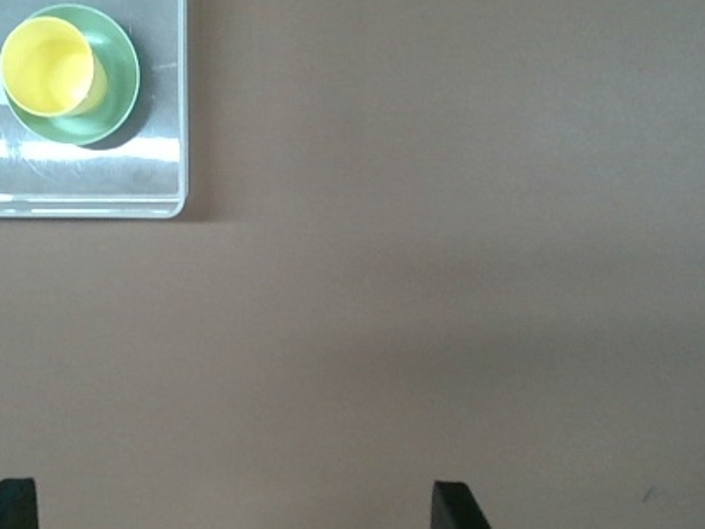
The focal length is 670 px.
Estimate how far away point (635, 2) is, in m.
0.610
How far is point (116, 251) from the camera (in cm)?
63.6
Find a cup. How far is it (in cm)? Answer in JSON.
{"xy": [54, 75], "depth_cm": 57.5}
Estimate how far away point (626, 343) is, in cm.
64.7
